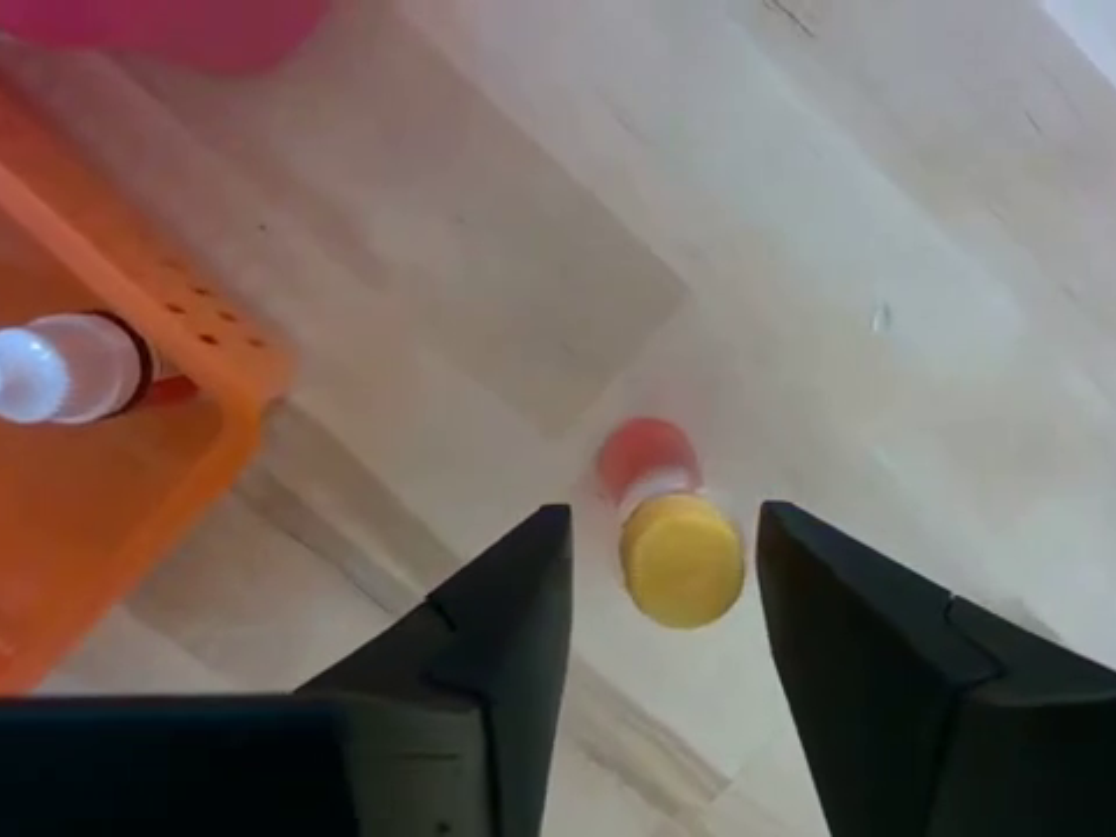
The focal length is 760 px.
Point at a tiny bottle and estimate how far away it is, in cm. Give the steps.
Location: (63, 370)
Opposite edges: (69, 314), (76, 420)
Apparent size = sqrt((76 - 69)**2 + (420 - 314)**2) = 106 px
Actual size ~ 1.7 cm
Depth = focal length * actual size / apparent size = 760 * 1.7 / 106 = 12.2 cm
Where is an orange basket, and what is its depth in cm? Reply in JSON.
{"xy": [26, 514], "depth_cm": 15.7}
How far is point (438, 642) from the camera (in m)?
0.066
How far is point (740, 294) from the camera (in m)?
0.156
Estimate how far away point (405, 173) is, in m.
0.150
